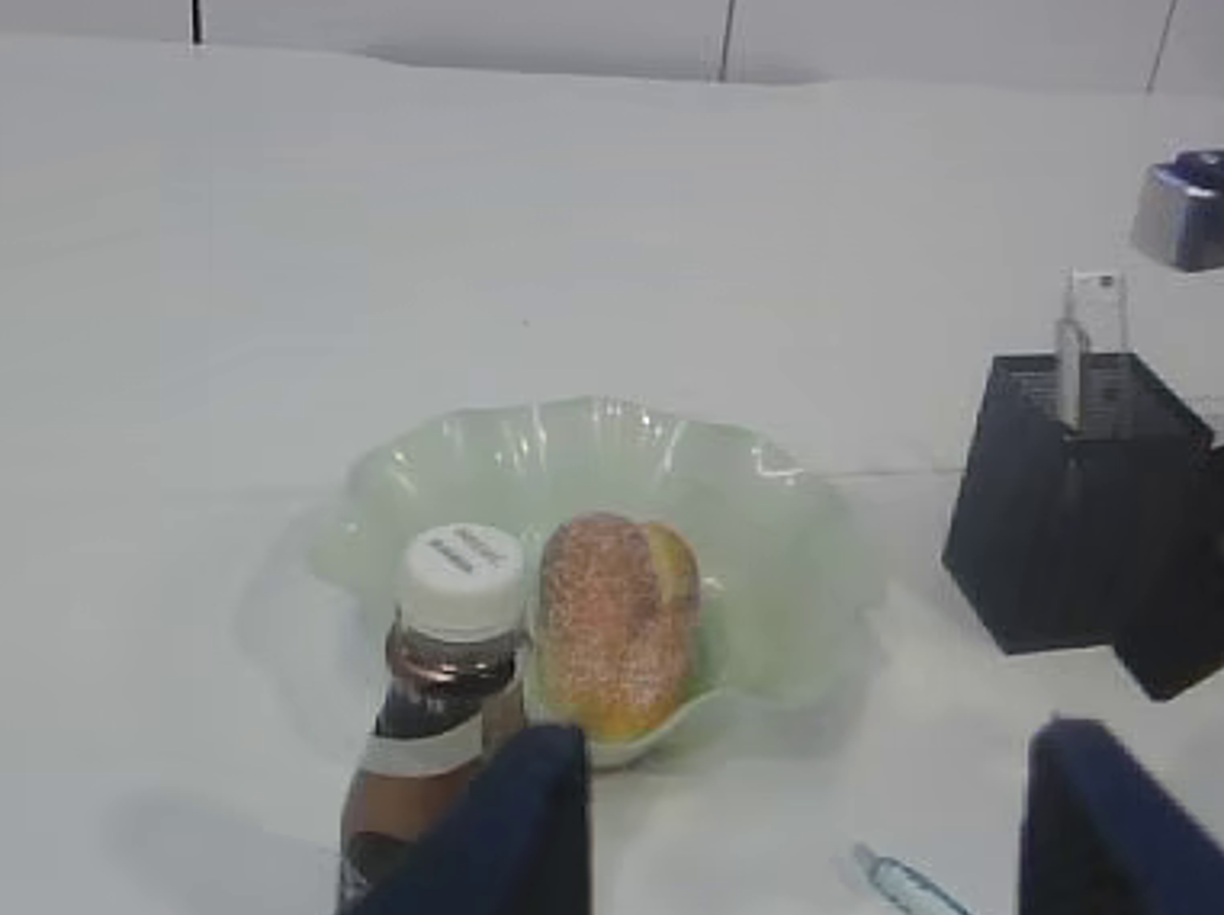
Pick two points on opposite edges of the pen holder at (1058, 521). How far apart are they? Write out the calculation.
Actual span ≈ 13.3 cm
Opposite edges: (1037, 650), (1113, 354)
Span in pixels = √((1113 − 1037)² + (650 − 354)²) = 306 px
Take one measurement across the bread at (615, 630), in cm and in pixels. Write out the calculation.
Actual span ≈ 8.6 cm
Opposite edges: (609, 740), (622, 519)
Span in pixels = √((622 − 609)² + (740 − 519)²) = 221 px
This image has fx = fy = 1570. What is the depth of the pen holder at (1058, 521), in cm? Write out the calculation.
Distance from the camera = focal length × actual span ÷ span in pixels = 1570 × 13.3 ÷ 306 = 68.2 cm
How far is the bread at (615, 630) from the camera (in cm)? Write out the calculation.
Distance from the camera = focal length × actual span ÷ span in pixels = 1570 × 8.6 ÷ 221 = 61.1 cm
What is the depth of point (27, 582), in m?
0.630
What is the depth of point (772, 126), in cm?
121.4
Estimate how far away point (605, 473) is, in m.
0.701
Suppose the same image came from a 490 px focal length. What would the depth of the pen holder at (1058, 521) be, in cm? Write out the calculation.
Distance from the camera = focal length × actual span ÷ span in pixels = 490 × 13.3 ÷ 306 = 21.3 cm
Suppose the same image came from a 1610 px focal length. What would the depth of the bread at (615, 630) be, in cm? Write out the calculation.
Distance from the camera = focal length × actual span ÷ span in pixels = 1610 × 8.6 ÷ 221 = 62.7 cm
